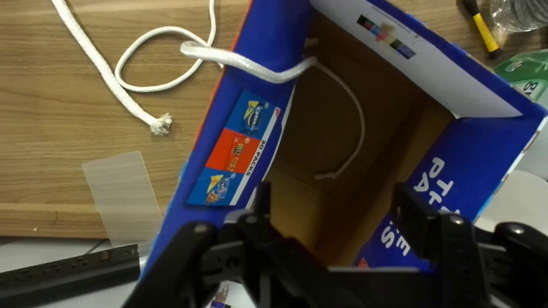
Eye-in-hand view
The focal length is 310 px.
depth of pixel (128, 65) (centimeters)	41.1
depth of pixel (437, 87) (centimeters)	20.5
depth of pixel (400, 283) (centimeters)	9.1
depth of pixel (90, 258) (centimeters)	40.7
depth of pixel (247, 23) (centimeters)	16.6
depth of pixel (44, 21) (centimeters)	40.9
